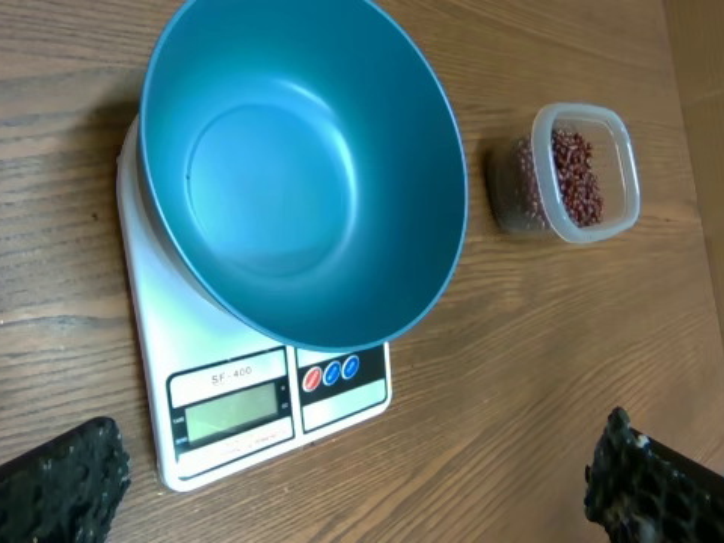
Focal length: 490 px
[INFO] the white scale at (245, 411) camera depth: 0.264 m.
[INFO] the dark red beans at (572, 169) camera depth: 0.453 m.
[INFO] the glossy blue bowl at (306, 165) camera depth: 0.277 m.
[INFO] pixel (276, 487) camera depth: 0.290 m.
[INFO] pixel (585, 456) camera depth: 0.507 m.
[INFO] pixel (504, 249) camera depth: 0.453 m.
